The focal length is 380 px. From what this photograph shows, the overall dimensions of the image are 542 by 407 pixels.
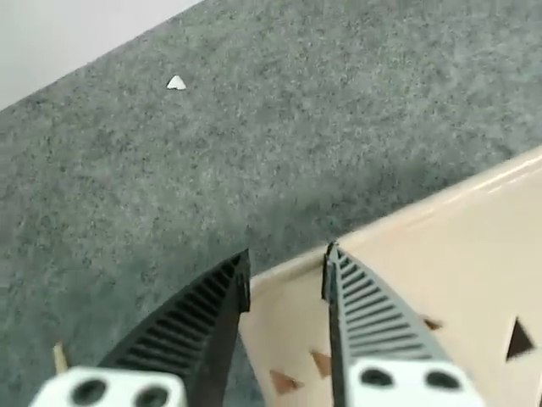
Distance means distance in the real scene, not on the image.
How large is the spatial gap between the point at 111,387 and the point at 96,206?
0.487 feet

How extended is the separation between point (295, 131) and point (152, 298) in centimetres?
11.2

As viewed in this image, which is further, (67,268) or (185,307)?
(67,268)

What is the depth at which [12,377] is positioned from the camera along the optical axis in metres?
0.197

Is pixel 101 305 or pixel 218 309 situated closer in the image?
pixel 218 309

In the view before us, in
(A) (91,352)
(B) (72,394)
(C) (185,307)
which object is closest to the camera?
(B) (72,394)

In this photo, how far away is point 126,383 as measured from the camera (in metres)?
0.072

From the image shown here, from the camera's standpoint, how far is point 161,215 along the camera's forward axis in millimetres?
200

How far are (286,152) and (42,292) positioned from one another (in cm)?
14.6

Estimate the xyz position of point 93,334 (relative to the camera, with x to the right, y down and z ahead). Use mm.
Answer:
(-86, 69, 196)

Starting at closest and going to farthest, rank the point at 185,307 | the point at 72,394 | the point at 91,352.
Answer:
the point at 72,394, the point at 185,307, the point at 91,352

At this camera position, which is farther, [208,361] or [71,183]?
[71,183]

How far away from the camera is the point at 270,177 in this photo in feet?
0.646

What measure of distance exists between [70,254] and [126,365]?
14.2cm

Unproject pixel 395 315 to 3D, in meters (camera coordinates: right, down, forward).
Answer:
(0.032, 0.028, 0.093)

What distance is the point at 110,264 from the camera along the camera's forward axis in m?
0.199

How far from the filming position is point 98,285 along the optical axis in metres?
0.198

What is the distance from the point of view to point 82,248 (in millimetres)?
202

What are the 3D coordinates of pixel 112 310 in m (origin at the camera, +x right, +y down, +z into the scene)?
(-0.077, 0.057, 0.196)

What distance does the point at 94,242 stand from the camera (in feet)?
0.662

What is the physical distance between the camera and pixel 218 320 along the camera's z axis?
3.89 inches

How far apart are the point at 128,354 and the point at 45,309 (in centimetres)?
14.5
